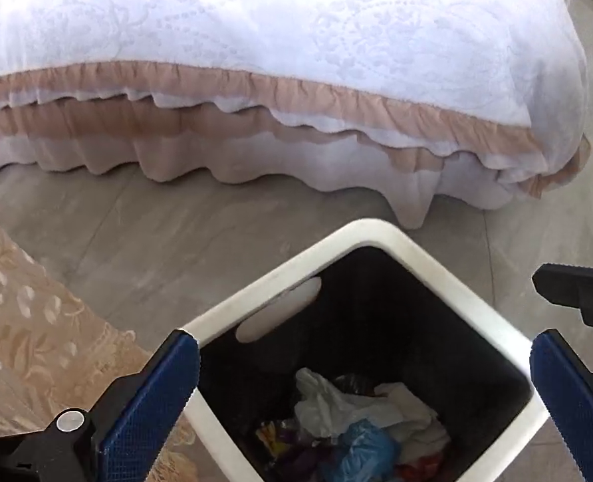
From where the picture was taken, the blue plastic bag at (363, 457) is about 348 millimeters away.
From the camera's viewpoint, the closer of the white-rimmed trash bin at (465, 304) and pixel (355, 207) is the white-rimmed trash bin at (465, 304).
The distance from the camera to pixel (415, 86) is 466 millimeters.
From the viewpoint of this photo, pixel (580, 294) is 108 millimeters away.
The distance from the camera to pixel (22, 300) comes out to 257 millimeters.
